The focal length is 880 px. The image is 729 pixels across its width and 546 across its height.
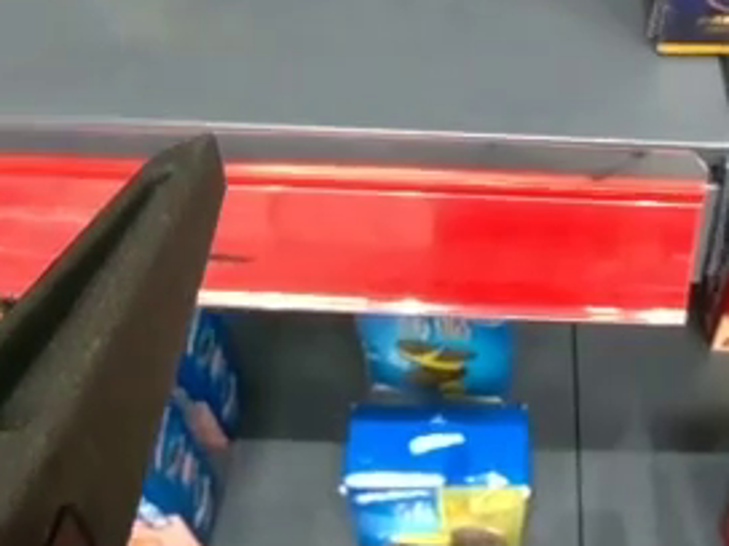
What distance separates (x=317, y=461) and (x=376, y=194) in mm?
432

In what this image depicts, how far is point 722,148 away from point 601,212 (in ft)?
0.118

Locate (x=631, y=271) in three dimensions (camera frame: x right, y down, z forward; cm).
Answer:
(7.1, 0.0, 22.9)

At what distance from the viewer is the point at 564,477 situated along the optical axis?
0.608 meters

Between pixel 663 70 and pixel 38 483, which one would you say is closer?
pixel 38 483

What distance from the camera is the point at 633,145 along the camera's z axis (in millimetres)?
219

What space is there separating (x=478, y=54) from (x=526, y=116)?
27mm

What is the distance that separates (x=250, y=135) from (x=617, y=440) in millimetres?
463

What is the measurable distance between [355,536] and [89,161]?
41.9 cm

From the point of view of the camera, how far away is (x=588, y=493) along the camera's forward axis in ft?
1.966

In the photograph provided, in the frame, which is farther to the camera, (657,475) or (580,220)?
(657,475)

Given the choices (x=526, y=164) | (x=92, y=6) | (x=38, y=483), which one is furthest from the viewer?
(x=92, y=6)

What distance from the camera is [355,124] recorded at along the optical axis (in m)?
0.231

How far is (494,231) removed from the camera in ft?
0.747

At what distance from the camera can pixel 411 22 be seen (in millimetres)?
251

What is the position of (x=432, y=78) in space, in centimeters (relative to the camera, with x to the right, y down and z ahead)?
(1.9, -5.4, 23.8)

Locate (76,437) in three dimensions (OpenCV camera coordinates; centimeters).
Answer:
(-2.5, 1.4, 8.5)

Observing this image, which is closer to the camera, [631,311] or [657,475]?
[631,311]

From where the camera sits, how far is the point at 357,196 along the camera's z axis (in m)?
0.228

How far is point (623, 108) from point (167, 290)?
15.7 centimetres

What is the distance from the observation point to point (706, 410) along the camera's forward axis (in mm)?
617

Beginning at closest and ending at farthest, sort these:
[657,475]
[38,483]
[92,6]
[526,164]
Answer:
[38,483] < [526,164] < [92,6] < [657,475]

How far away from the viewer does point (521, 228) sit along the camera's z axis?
8.92 inches
